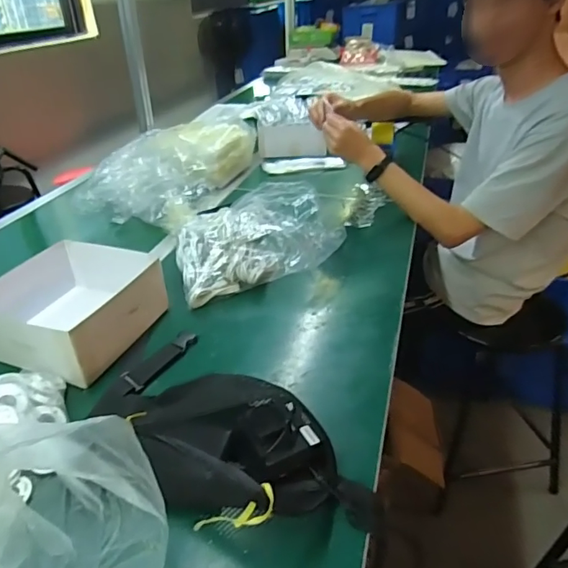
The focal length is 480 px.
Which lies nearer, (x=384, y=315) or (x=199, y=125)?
(x=384, y=315)

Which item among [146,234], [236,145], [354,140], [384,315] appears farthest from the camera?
[236,145]

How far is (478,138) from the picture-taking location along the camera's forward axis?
1209 mm

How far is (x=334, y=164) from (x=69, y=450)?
43.12 inches

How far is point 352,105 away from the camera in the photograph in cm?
114.4

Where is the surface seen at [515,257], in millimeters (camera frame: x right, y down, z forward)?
(494, -60, 1082)

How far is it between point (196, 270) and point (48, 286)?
25.3 cm

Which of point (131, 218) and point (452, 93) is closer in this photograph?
point (131, 218)

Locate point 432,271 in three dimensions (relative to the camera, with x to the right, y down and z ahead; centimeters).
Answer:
(36.9, -3.4, 124.9)

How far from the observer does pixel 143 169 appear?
1.126m

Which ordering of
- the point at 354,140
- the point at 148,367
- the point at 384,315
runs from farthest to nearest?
1. the point at 354,140
2. the point at 384,315
3. the point at 148,367

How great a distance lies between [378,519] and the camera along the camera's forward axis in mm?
506

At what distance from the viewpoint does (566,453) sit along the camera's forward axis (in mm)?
1543

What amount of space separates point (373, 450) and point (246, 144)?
1.007 metres

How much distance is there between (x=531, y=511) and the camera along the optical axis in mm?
1455

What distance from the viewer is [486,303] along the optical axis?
118.8 cm

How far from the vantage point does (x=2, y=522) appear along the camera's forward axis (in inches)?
14.55

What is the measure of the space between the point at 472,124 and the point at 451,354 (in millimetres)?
752

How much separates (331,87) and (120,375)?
1.702 metres

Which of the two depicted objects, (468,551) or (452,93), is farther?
(468,551)

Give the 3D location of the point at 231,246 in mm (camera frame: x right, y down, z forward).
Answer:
(-92, -65, 826)

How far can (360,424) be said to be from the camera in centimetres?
58.0

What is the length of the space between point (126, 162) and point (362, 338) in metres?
0.746
